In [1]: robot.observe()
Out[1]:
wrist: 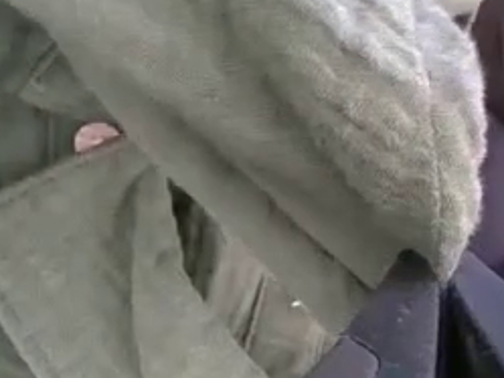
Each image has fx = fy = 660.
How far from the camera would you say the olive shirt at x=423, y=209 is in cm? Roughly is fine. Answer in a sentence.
That's 10 centimetres.
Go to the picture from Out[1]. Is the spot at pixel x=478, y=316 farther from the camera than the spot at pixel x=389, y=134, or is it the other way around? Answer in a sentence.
The spot at pixel x=389, y=134 is further.
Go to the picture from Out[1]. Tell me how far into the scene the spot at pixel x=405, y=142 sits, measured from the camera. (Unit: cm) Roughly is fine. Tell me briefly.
About 10 centimetres.
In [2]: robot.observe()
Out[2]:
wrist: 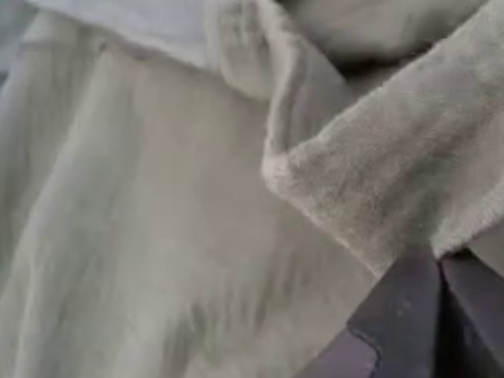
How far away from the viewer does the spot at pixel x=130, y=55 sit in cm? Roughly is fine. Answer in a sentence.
The depth is 33 centimetres.
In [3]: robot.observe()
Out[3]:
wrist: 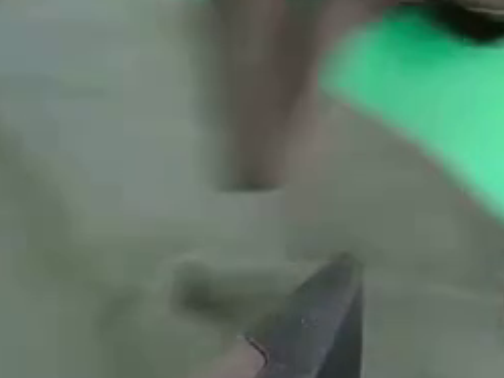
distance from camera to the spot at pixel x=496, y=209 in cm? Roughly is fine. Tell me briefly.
28 centimetres from the camera.
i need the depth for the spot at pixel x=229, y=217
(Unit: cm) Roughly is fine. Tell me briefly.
Looks like 29 centimetres.
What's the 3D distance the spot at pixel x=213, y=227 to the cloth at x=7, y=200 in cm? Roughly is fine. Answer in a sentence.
They're about 9 centimetres apart.
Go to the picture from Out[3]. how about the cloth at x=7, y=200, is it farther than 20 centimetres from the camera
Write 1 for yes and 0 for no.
1
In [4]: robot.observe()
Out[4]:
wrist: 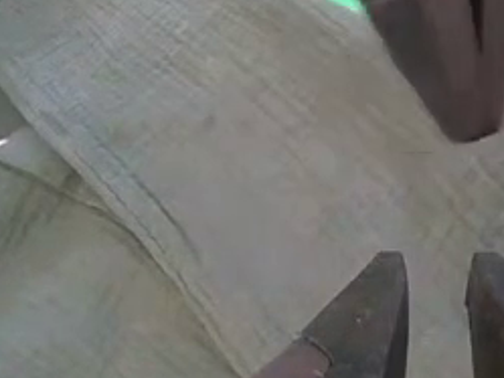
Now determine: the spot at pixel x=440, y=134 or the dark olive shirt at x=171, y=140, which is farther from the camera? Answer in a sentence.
The dark olive shirt at x=171, y=140 is more distant.
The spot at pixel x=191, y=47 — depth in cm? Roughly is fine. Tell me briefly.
Looks like 33 centimetres.
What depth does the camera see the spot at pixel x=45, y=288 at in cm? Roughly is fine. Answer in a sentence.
The camera is 30 centimetres from the spot at pixel x=45, y=288.
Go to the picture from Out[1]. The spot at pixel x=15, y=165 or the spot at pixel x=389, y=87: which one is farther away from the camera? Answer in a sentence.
The spot at pixel x=15, y=165 is further.
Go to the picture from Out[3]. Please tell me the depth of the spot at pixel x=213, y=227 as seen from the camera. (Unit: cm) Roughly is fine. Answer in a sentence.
That's 29 centimetres.
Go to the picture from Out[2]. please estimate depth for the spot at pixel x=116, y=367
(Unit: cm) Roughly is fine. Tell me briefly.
Estimated at 27 centimetres.
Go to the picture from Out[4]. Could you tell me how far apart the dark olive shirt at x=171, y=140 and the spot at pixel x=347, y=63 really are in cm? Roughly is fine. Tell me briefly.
Close to 9 centimetres.
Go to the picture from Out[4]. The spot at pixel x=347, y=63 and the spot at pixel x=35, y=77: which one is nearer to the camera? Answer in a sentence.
I'd say the spot at pixel x=347, y=63.
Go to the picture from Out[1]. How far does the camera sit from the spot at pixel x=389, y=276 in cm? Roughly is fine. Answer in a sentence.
I'd estimate 9 centimetres.
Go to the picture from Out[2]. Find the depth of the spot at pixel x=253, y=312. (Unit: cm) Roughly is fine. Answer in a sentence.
It's 22 centimetres away.
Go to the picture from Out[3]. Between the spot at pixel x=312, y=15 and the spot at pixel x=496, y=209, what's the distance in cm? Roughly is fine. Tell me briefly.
Roughly 16 centimetres in a straight line.
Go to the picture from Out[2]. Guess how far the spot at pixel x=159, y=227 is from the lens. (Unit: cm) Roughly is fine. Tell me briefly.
About 27 centimetres from the camera.
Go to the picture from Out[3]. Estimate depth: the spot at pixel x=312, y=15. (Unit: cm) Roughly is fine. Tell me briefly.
Estimated at 17 centimetres.
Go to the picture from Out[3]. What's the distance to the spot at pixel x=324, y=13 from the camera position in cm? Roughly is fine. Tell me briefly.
Maybe 17 centimetres.
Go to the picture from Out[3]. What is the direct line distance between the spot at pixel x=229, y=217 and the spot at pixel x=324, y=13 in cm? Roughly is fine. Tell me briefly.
Looks like 14 centimetres.
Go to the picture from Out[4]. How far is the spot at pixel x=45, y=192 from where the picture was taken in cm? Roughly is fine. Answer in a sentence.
Its depth is about 32 centimetres.
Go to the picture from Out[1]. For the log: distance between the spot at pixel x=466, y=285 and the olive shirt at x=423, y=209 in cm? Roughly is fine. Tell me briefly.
About 2 centimetres.
